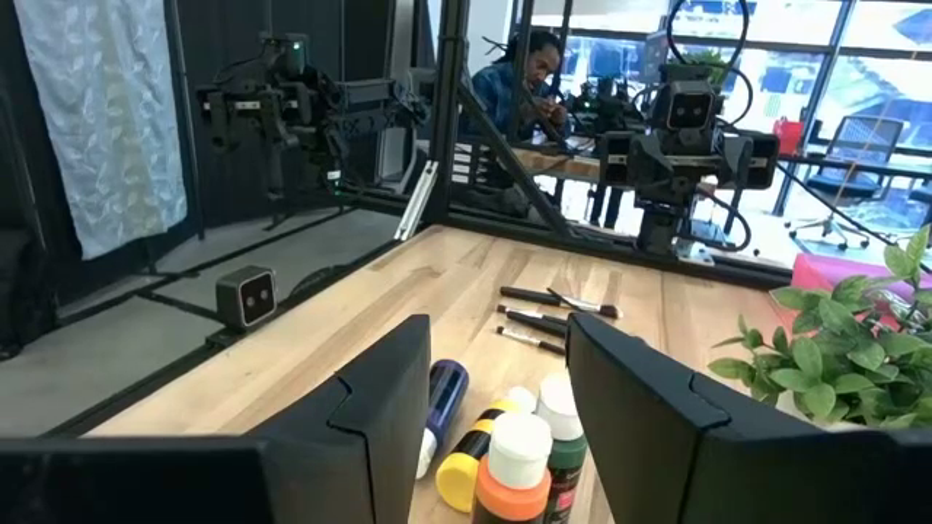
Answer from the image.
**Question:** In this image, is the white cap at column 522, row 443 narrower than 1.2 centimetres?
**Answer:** nope

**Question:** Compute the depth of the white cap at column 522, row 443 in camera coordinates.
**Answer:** 20.1 centimetres

